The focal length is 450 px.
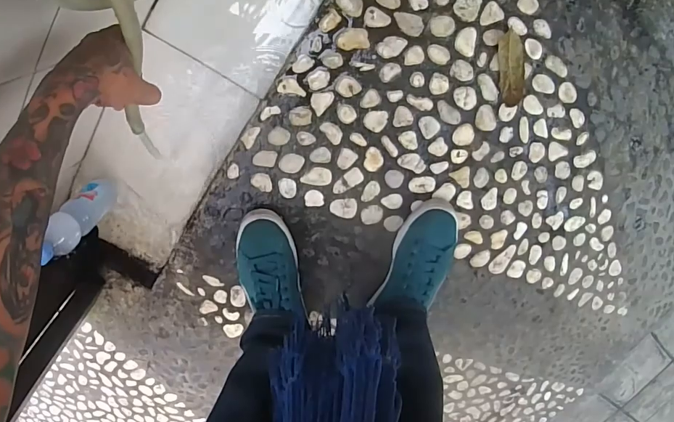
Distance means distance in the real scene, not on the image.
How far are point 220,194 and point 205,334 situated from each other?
0.302 meters

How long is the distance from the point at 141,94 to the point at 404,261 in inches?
18.49

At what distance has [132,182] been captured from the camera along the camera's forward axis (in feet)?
2.407

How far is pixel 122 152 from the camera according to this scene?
27.70 inches

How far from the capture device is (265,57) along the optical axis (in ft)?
2.191

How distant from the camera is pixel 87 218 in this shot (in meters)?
0.652

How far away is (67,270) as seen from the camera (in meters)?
0.683

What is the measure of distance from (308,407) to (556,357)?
0.659 m

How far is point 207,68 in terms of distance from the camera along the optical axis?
2.180ft

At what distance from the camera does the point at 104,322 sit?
0.813 m

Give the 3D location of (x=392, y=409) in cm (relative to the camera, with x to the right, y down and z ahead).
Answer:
(7.0, 21.9, 46.5)

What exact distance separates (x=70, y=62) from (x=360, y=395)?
437 mm

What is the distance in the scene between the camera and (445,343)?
84.8 centimetres

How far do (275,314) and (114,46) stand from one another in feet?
1.605

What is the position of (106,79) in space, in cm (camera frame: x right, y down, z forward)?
(-18.3, -11.2, 31.9)

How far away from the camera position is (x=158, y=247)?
0.804m

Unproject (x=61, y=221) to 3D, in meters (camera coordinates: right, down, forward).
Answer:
(-0.423, 0.011, 0.594)
